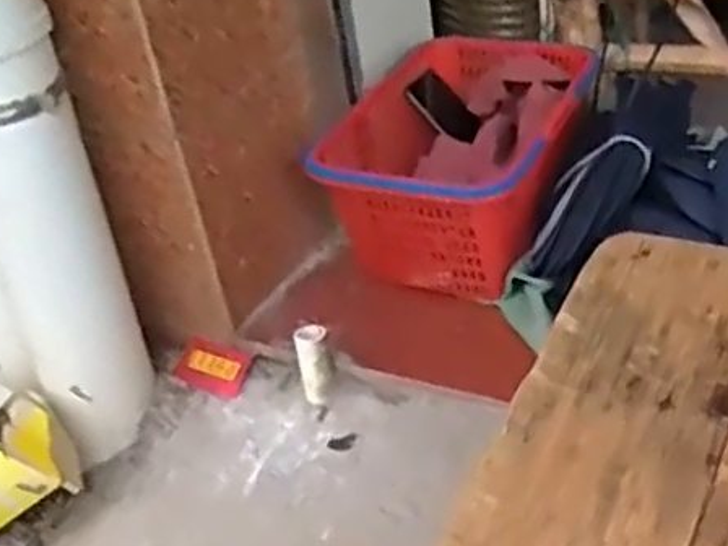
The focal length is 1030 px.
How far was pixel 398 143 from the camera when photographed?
1.208m

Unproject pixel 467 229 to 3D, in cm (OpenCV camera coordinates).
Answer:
(11.1, -4.5, 106.6)

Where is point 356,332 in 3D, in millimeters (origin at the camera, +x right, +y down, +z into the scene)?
(-3, 65, 1151)

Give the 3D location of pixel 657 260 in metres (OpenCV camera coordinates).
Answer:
(0.148, -0.006, 0.501)

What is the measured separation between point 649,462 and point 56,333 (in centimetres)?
80.0

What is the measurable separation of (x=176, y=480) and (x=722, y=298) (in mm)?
699

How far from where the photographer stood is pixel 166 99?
97.6cm

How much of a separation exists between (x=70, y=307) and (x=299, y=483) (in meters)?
0.298

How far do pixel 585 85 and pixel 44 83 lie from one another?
57.3 centimetres

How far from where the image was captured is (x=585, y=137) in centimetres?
116.7

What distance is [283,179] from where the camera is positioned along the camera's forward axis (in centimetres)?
112.7

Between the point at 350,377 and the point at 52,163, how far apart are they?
0.345 metres

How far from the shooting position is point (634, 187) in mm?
1023

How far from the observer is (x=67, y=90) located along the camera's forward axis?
954 mm

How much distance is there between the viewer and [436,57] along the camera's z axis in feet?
4.187

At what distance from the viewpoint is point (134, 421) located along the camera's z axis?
114.7 cm

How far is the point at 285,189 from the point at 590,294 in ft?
2.233

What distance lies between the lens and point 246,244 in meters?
1.129
